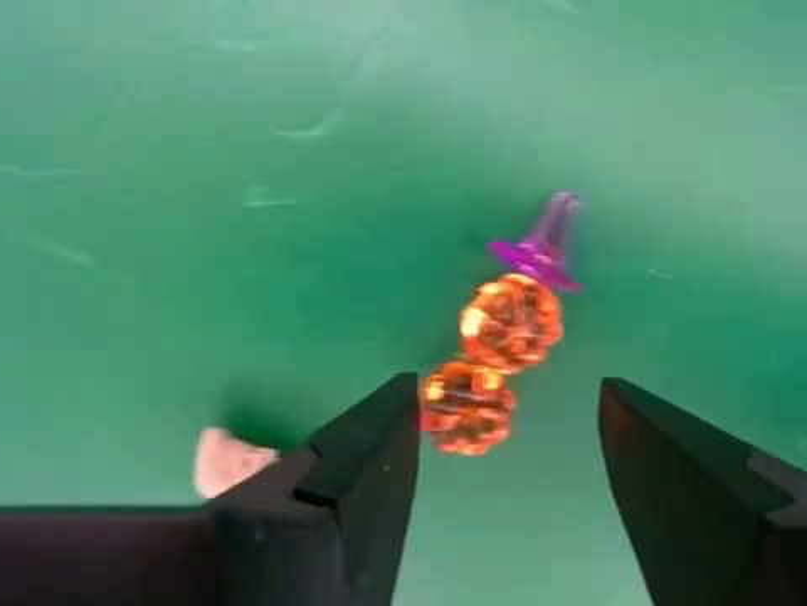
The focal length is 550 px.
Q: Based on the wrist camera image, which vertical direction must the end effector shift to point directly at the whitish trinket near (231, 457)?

Needs to go down.

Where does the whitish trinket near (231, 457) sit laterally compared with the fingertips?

Probably 0.066 m left.

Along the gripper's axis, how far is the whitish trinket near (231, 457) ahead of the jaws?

0.013 m from the fingertips.

